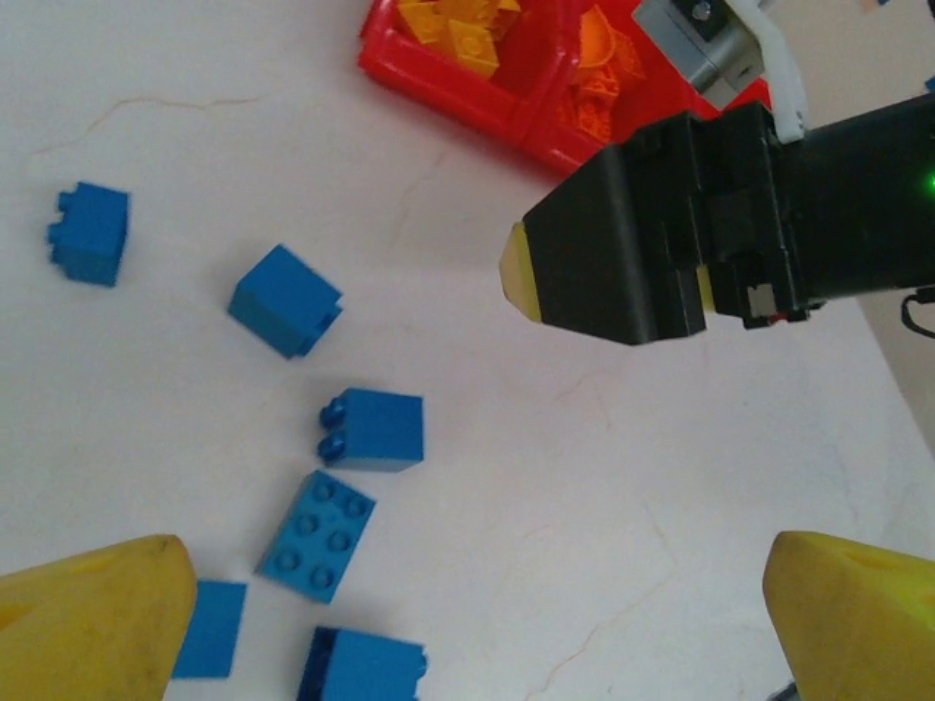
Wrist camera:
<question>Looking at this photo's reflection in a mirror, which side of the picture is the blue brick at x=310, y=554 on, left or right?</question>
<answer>right</answer>
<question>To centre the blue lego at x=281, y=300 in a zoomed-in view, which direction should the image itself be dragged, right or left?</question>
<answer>right</answer>
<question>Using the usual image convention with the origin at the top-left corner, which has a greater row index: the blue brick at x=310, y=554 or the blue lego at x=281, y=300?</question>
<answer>the blue brick</answer>
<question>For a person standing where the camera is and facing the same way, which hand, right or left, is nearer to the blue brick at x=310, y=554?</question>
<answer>left</answer>
